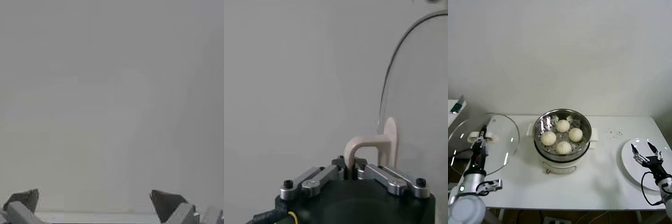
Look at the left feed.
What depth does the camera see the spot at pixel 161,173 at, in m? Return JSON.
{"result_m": 0.604}
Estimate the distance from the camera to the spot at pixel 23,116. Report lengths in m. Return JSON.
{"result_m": 0.602}
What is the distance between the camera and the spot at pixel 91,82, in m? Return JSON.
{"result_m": 0.587}
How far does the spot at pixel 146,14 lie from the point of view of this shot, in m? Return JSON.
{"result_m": 0.569}
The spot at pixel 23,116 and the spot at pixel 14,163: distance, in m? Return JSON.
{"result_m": 0.107}
